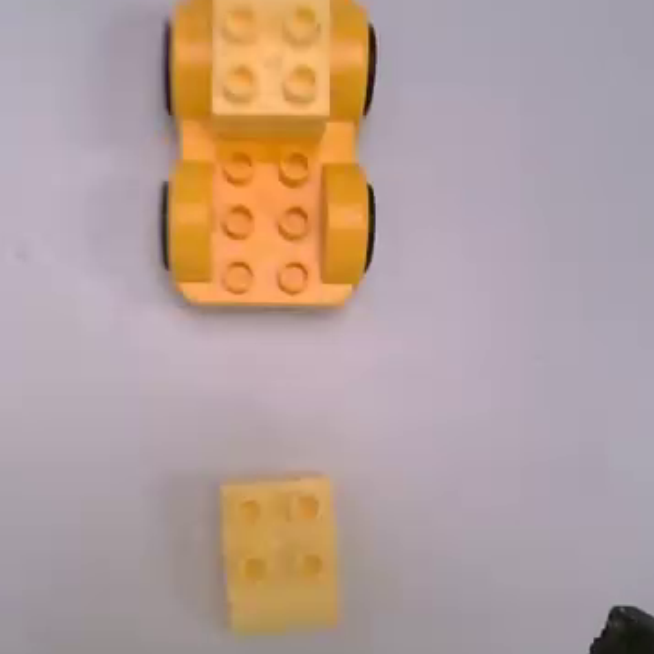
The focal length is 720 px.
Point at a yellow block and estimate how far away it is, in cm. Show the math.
Pixel: (277, 521)
Edges: (274, 480), (284, 629)
Size in the image = sqrt((284 - 274)^2 + (629 - 480)^2) = 149 px
Physical size ≈ 4.3 cm
Depth = focal length * physical size / size in the image = 720 * 4.3 / 149 = 20.8 cm
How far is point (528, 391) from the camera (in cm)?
22.7
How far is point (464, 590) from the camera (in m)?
0.224
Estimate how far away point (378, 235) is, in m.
0.229
